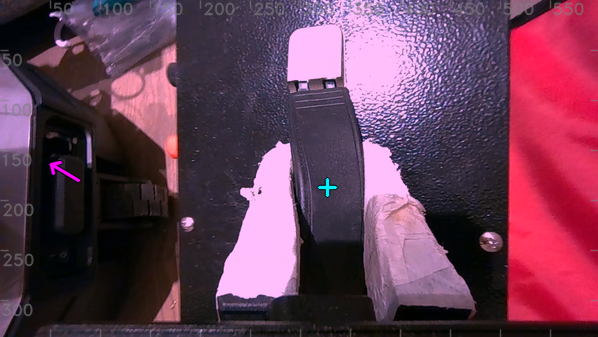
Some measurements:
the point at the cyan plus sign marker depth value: 0.107 metres
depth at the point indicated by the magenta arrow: 0.372 metres
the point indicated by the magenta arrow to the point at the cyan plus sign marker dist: 0.415 metres
